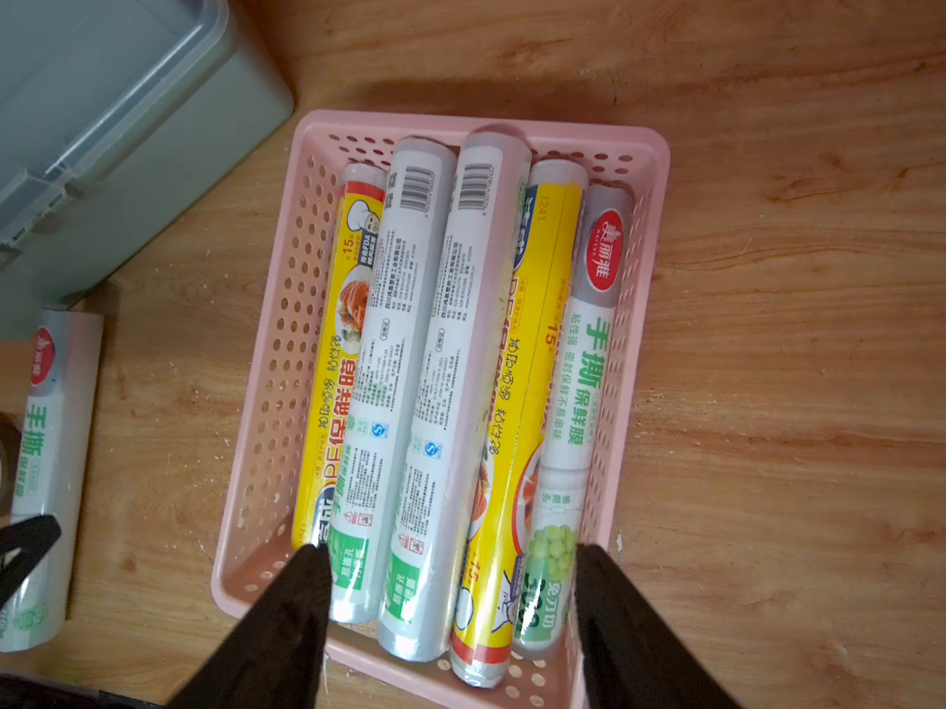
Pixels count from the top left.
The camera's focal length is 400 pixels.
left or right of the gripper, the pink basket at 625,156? Measured against the claw, the pink basket at 625,156 lies right.
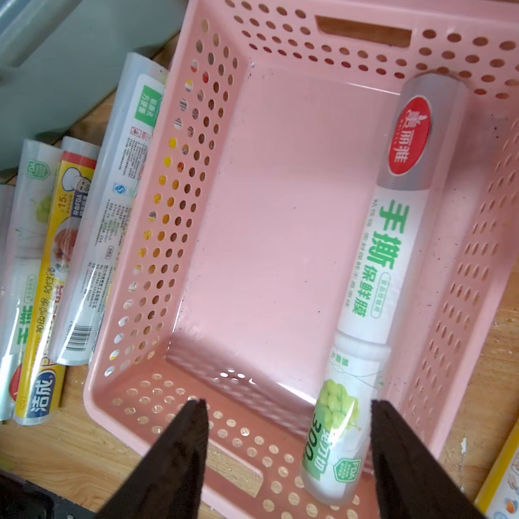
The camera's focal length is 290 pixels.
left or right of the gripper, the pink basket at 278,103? Measured against the claw, the pink basket at 278,103 lies left.
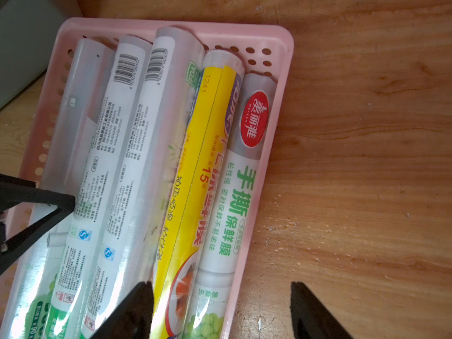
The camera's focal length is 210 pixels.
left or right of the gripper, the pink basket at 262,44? Measured against the claw, the pink basket at 262,44 lies right.
